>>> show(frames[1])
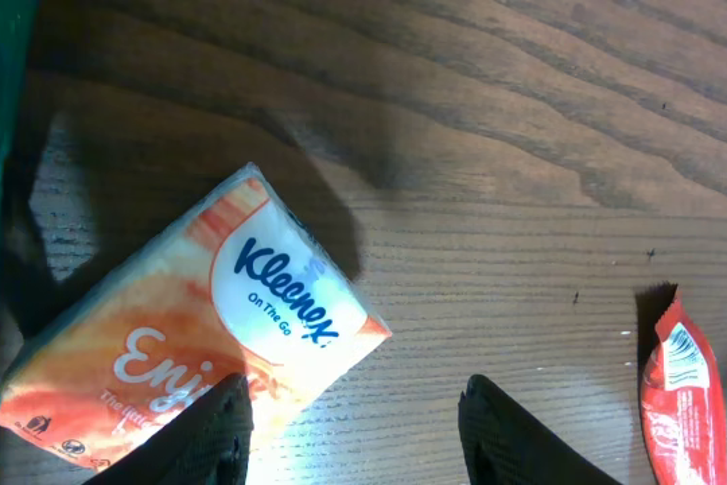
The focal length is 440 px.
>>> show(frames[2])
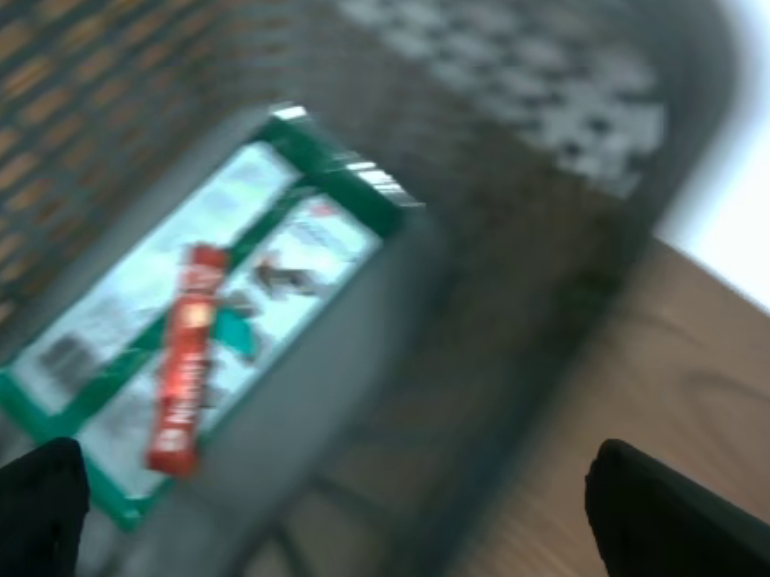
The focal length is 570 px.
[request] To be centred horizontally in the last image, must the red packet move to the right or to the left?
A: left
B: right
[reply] B: right
